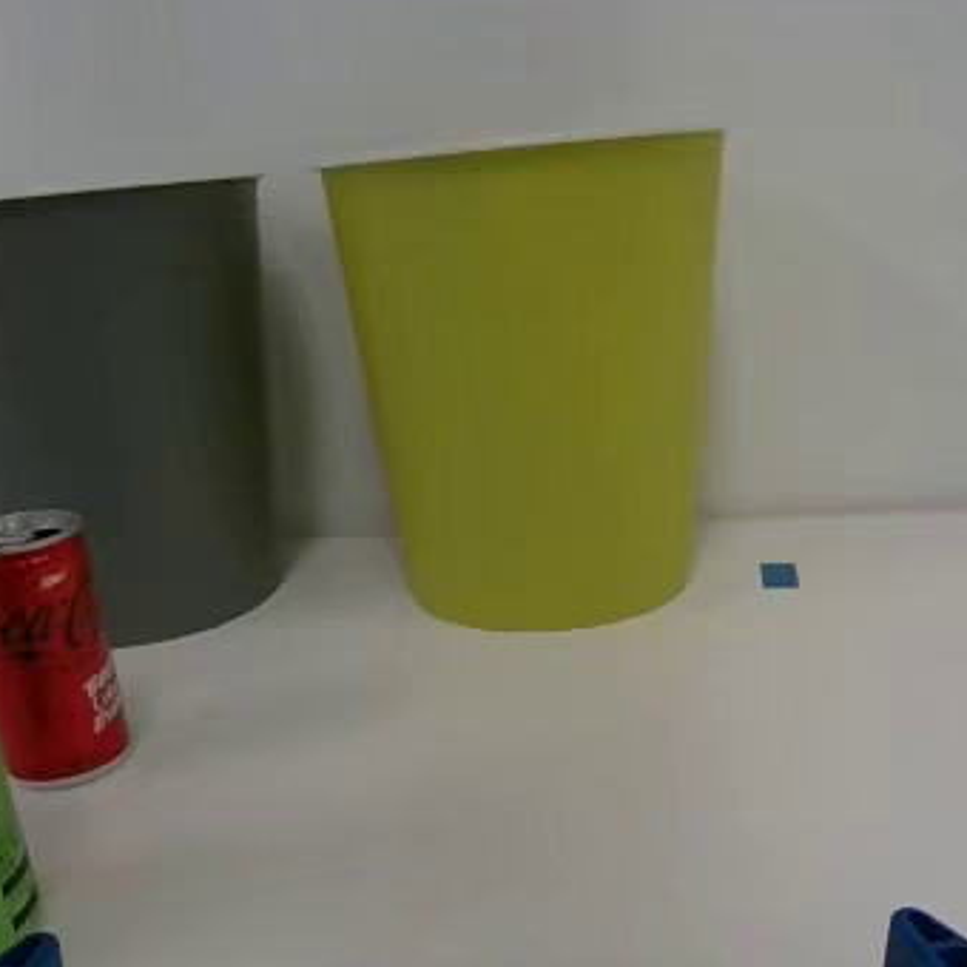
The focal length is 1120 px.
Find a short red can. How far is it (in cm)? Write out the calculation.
Location: (41, 649)
Edge pixels: (8, 515), (70, 783)
Span in the image = sqrt((70 - 8)^2 + (783 - 515)^2) = 275 px
Real span: about 11.3 cm
Depth = focal length * real span / span in the image = 1120 * 11.3 / 275 = 46.0 cm
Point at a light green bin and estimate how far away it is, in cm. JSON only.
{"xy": [536, 368], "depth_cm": 51.0}
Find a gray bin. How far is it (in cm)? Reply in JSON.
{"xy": [92, 396], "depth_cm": 53.7}
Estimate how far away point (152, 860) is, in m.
0.408
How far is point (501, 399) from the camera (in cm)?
51.8
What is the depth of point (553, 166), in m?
0.466
